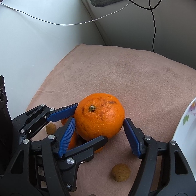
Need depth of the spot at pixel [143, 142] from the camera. 2.8 inches
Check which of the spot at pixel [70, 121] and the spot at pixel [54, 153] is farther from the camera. The spot at pixel [70, 121]
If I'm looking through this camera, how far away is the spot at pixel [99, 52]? 9.6 inches
